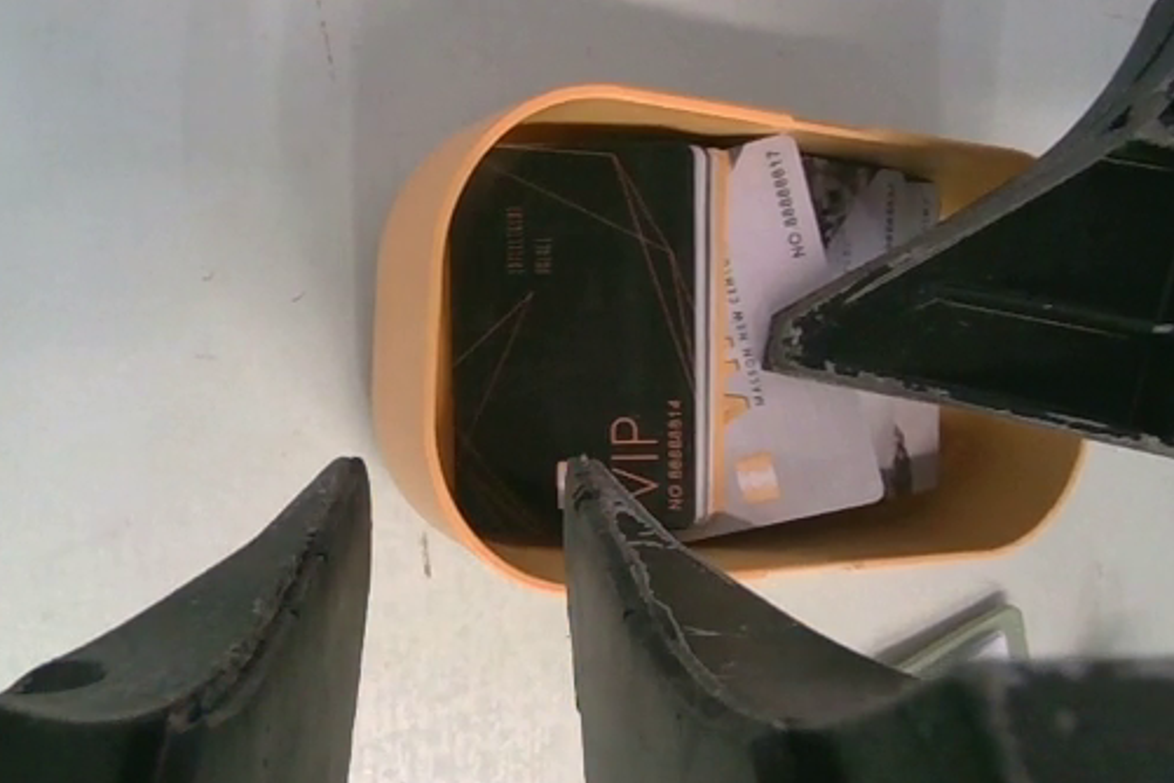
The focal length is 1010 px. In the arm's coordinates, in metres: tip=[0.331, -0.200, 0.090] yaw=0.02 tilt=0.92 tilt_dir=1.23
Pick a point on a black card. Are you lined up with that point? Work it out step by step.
Black card: pixel (577, 228)
Spot straight below the gripper: (315, 431)
Error right in the image ≈ 0.053 m
Error up in the image ≈ 0.044 m
Image right, in the arm's axes = (cos(yaw), sin(yaw)) = (cos(0.02), sin(0.02)) = (1.000, 0.020)
Image up, in the arm's axes = (-sin(yaw), cos(yaw)) = (-0.020, 1.000)
Move = error right · image right + error up · image up = 0.053 · (1.000, 0.020) + 0.044 · (-0.020, 1.000) = (0.052, 0.045) m
Target = tip + move = (0.331, -0.200) + (0.052, 0.045) = (0.383, -0.155) m
Length of the move = √(0.052² + 0.045²) = 0.069 m
Lined up (within 0.02 m)? 0.069 ≥ 0.02, so no
